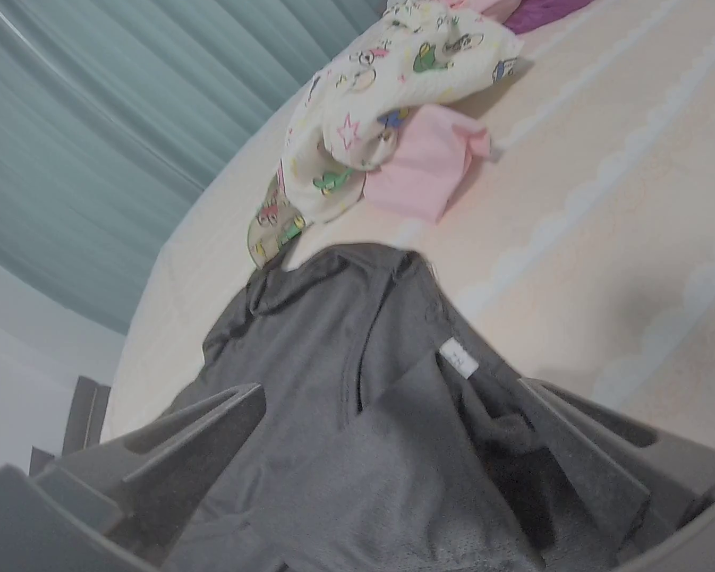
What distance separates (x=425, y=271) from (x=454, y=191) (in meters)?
0.058

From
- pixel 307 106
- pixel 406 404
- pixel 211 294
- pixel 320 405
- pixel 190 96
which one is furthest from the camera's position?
pixel 190 96

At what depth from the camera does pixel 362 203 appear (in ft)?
0.805

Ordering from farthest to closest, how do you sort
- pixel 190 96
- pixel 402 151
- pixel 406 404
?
pixel 190 96 → pixel 402 151 → pixel 406 404

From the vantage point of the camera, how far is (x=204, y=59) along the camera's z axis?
0.966 meters

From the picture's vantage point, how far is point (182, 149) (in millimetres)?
1247

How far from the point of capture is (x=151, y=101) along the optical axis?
1.024m

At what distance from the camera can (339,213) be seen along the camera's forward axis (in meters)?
0.257

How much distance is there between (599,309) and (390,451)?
114 millimetres

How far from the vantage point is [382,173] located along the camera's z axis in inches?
8.61

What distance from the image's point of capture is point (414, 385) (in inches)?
4.96

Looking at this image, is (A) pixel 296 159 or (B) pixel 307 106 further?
(B) pixel 307 106

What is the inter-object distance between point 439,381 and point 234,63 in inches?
61.57

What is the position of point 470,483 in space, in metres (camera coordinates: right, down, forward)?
(0.041, 0.076, 0.089)

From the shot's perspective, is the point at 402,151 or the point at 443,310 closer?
the point at 443,310

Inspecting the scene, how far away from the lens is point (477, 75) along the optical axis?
0.544 ft

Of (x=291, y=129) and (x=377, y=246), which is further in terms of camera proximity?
(x=291, y=129)

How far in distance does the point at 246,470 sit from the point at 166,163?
1669mm

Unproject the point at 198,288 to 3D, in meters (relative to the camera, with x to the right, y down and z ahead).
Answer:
(-0.284, 0.010, 0.462)

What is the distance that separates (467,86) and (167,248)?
1.313 m

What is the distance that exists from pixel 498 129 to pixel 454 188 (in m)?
0.073

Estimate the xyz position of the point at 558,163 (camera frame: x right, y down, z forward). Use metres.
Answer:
(0.124, -0.073, 0.133)

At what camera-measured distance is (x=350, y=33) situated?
3.438ft
